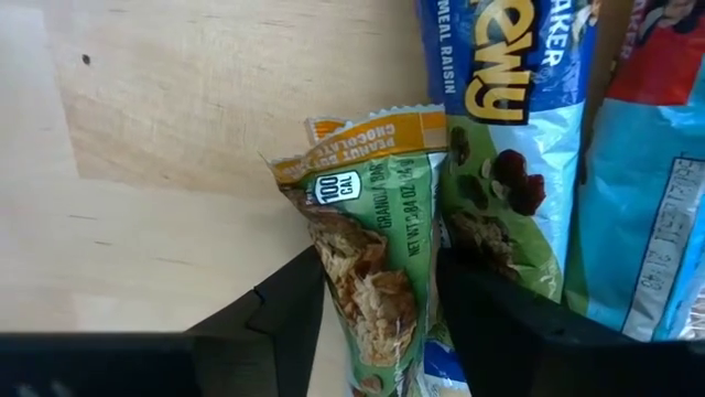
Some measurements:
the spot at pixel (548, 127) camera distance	0.065 meters
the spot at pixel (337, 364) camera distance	0.127 meters
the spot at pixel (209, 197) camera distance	0.107 meters
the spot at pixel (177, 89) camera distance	0.094 meters
